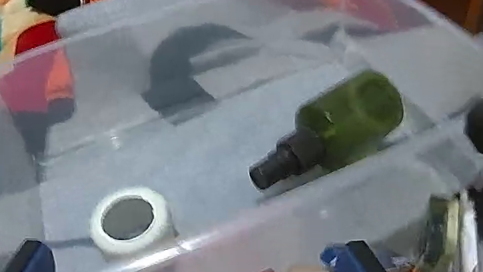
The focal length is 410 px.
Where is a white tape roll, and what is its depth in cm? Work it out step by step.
Pixel: (130, 219)
Endpoints: (91, 232), (168, 210)
Size in the image = sqrt((168 - 91)^2 + (232 - 210)^2) = 80 px
Physical size: about 3.8 cm
Distance = focal length * physical size / size in the image = 410 * 3.8 / 80 = 19.5 cm
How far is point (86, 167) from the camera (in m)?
0.257
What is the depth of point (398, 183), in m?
0.156
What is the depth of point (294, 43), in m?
0.286
